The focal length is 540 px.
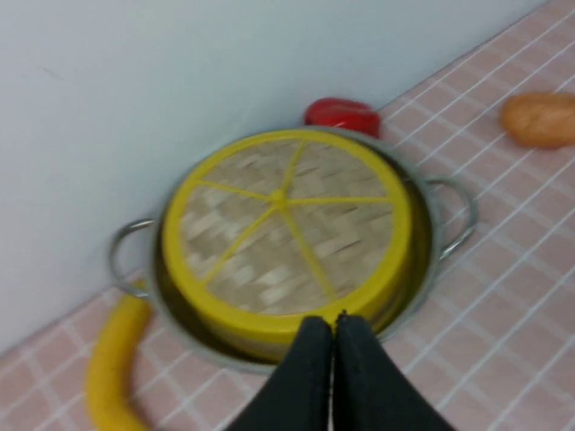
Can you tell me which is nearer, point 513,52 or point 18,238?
point 18,238

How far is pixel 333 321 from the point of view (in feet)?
1.292

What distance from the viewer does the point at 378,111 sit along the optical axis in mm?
651

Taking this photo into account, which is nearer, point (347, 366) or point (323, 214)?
point (347, 366)

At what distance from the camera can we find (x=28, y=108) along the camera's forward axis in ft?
1.348

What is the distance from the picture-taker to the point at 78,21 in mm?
394

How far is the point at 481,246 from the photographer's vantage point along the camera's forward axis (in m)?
0.508

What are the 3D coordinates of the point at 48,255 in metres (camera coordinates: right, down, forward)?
(-0.213, 0.036, 0.500)

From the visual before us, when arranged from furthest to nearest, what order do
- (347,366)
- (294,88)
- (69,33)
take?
(294,88) → (69,33) → (347,366)

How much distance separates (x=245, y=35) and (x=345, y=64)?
0.461ft

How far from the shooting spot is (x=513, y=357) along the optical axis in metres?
0.439

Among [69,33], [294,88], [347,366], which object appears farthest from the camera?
[294,88]

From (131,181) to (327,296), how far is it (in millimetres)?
220

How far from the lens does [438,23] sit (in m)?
0.636

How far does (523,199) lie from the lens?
53.2 cm

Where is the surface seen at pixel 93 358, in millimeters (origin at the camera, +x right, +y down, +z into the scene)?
(-174, 129, 498)

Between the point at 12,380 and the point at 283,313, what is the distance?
290 millimetres

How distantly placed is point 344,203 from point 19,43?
25.9 centimetres

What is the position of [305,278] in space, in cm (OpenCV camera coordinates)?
(1.4, 4.8, 41.7)

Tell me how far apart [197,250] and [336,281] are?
0.408 ft

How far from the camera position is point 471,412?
0.420 meters

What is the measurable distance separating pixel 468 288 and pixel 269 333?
19.5 cm
